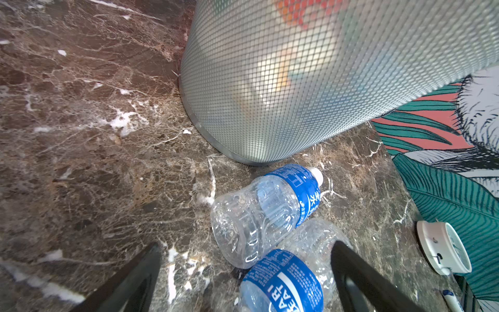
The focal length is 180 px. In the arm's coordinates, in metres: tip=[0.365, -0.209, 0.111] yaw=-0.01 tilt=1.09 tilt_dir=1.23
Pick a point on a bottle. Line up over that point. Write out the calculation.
Bottle: at (257, 213)
Going straight down, the gripper lands at: (188, 255)
Error right in the image ≈ 0.039 m
Error up in the image ≈ 0.029 m
Image right, in the arm's axes = (cos(yaw), sin(yaw)) = (cos(-0.01), sin(-0.01)) = (1.000, -0.010)
Image up, in the arm's axes = (-sin(yaw), cos(yaw)) = (0.010, 1.000)
Move = error right × image right + error up × image up = 0.039 × (1.000, -0.010) + 0.029 × (0.010, 1.000) = (0.039, 0.029) m
New position = tip + move = (0.365, -0.209) + (0.039, 0.029) = (0.404, -0.180) m
Length of the move = √(0.039² + 0.029²) = 0.049 m
Lined up before the move (within 0.02 m)? 0.049 ≥ 0.02, so no
